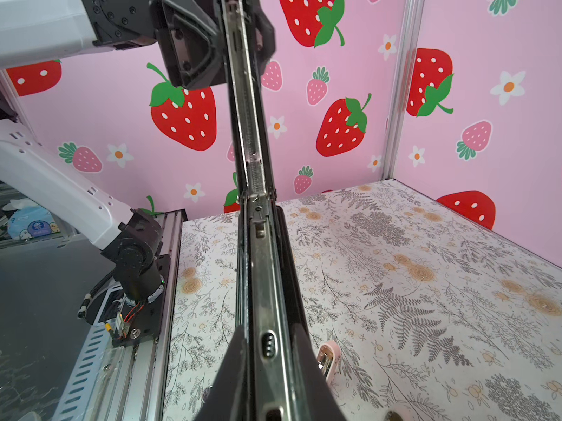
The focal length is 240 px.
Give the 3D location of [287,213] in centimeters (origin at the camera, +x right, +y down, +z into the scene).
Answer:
(1.8, 0.8, 68.2)

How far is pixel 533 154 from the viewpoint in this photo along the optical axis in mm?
504

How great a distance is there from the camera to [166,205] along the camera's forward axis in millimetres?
709

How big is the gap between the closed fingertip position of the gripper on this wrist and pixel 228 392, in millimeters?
38

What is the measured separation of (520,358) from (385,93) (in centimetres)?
69.0

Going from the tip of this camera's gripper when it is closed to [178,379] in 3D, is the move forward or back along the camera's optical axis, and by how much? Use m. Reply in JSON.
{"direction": "forward", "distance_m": 0.235}

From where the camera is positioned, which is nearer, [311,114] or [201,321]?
[201,321]

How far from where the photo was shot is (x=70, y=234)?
2.073ft

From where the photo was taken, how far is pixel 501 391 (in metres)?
0.309

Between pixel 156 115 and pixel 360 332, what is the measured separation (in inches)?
25.50

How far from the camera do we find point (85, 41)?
0.243 meters

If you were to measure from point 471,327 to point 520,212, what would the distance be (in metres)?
0.330

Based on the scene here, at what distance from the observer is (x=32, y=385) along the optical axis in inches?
12.73

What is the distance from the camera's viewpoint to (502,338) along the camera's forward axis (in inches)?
14.34

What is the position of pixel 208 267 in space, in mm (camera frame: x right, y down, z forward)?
(-160, 117, 513)

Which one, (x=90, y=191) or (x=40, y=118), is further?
(x=40, y=118)

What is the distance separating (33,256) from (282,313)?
2.577ft

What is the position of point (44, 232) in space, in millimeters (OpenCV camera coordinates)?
(-667, 58, 634)

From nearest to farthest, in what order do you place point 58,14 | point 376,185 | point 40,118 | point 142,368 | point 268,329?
point 268,329, point 58,14, point 142,368, point 40,118, point 376,185

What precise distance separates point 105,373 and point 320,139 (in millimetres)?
722

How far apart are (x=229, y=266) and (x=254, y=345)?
1.490 ft

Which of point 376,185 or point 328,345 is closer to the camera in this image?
point 328,345

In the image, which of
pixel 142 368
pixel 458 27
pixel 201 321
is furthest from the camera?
pixel 458 27

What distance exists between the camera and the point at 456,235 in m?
0.564

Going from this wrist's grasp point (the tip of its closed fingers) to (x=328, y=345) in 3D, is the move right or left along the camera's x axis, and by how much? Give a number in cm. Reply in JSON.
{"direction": "right", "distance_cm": 6.1}

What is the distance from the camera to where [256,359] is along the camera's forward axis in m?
0.073

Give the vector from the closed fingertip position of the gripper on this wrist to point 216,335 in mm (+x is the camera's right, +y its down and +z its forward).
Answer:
(-99, 140, 287)
